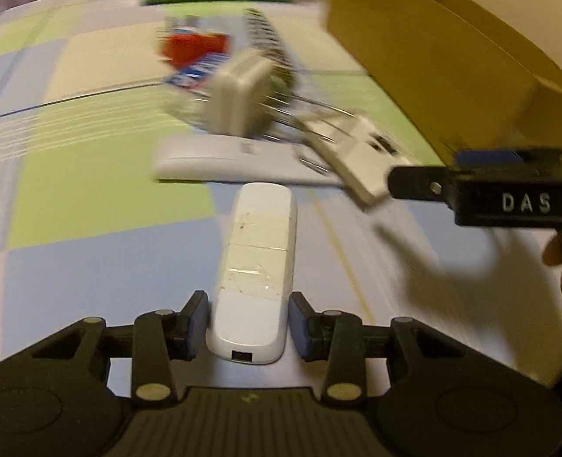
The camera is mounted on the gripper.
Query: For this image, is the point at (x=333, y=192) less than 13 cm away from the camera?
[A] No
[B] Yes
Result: [A]
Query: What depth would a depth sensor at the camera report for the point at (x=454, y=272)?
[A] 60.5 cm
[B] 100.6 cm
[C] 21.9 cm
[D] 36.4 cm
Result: [C]
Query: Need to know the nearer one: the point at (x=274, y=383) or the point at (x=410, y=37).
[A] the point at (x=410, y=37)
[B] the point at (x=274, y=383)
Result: [B]
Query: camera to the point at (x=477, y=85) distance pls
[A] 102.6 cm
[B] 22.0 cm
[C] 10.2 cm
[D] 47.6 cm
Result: [B]
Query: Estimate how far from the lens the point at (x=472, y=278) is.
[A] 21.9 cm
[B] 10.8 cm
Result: [A]
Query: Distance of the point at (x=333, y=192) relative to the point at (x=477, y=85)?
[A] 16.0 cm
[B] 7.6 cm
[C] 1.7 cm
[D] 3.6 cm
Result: [A]
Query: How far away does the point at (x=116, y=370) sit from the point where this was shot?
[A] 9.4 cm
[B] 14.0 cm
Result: [B]
